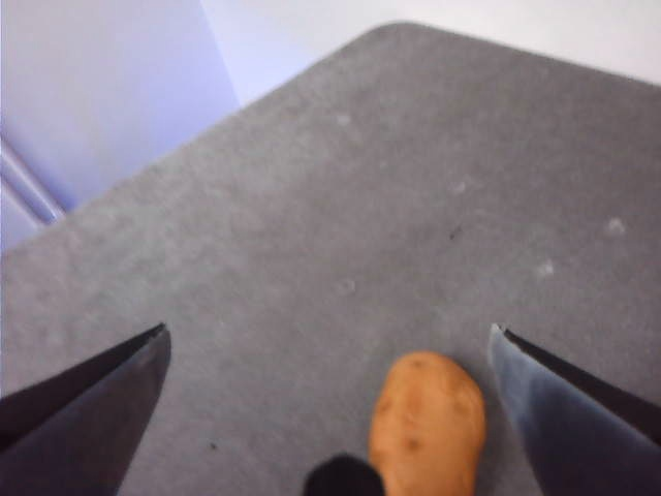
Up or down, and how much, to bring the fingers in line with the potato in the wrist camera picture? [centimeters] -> Just 10.5 centimetres down.
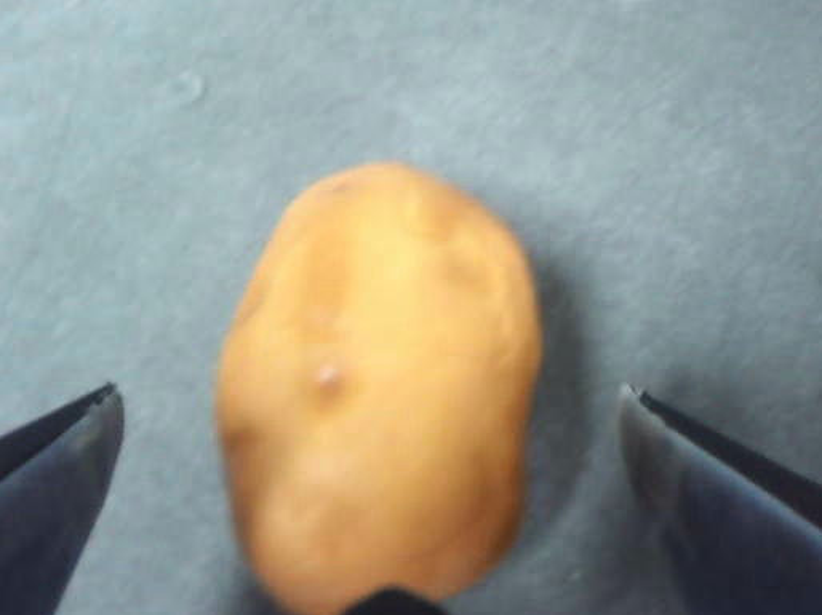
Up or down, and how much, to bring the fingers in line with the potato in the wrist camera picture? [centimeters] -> Just 0.9 centimetres up.
